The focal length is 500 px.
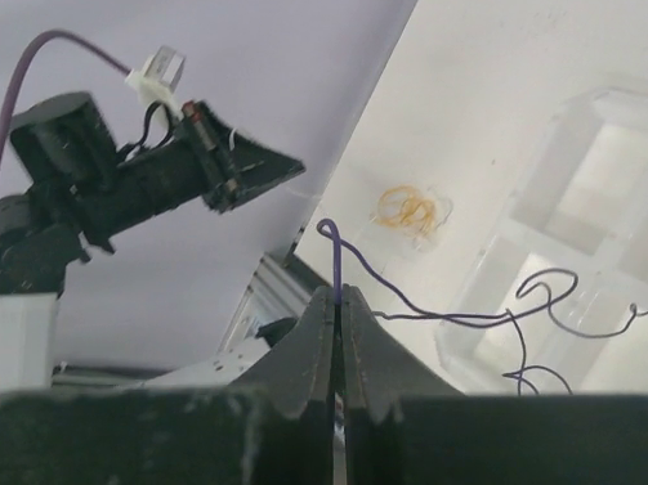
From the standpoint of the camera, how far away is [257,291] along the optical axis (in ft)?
3.13

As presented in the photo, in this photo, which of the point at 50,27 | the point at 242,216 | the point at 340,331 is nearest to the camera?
the point at 340,331

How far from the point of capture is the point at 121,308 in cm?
85.7

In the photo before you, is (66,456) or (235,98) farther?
(235,98)

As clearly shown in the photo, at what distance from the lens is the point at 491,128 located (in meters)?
0.66

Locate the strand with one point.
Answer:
(468,319)

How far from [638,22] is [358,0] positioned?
456 mm

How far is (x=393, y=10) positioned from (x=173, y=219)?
1.763 ft

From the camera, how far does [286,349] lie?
9.7 cm

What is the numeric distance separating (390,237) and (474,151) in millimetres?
172

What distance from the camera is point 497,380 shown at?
1.777 ft

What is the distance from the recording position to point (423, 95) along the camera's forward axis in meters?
0.77

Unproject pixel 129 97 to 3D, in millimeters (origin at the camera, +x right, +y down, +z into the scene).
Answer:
(-278, -209, 725)

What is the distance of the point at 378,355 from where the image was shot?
0.09 meters

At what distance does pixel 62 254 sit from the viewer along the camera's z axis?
41.7 centimetres

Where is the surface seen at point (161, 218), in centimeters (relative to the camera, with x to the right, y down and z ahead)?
(-26.4, -4.0, 82.9)

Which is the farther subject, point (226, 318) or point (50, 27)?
point (226, 318)

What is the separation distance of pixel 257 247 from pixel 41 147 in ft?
1.89
